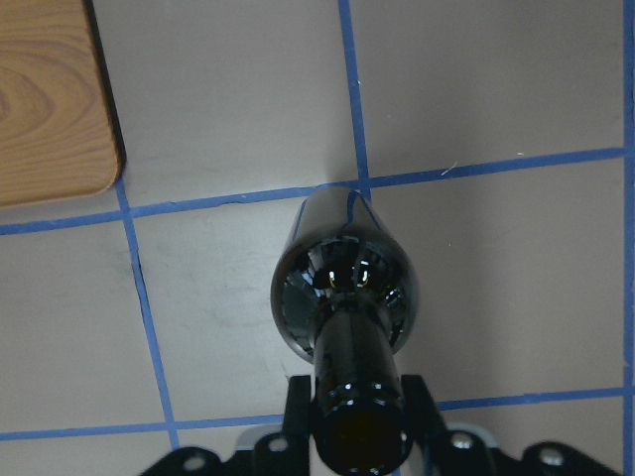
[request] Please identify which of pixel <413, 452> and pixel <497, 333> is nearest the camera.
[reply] pixel <413, 452>
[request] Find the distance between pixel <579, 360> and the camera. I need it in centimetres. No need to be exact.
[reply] approx. 46 cm
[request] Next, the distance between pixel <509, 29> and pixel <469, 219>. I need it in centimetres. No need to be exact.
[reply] approx. 17 cm
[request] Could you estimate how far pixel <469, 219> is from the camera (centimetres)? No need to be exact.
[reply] approx. 44 cm
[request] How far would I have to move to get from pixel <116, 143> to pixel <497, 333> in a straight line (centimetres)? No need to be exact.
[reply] approx. 42 cm
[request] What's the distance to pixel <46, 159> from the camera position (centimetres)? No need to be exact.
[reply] approx. 45 cm
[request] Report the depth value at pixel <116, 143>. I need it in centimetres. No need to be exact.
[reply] approx. 45 cm
